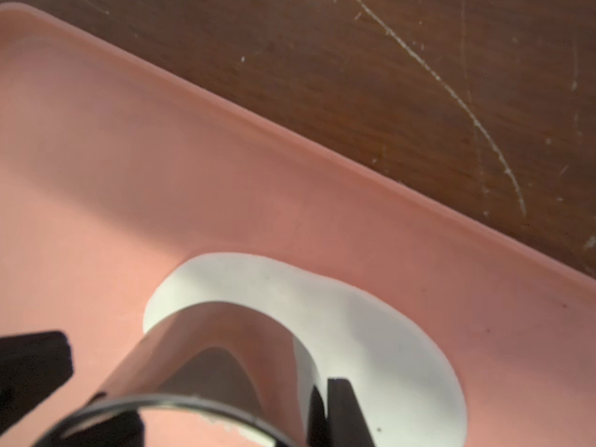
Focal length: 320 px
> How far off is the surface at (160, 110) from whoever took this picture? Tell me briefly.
Around 0.146 m.
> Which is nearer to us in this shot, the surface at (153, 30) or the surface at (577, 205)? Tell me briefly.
The surface at (577, 205), by the look of it.
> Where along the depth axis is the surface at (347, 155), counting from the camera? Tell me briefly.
Maybe 0.132 m.
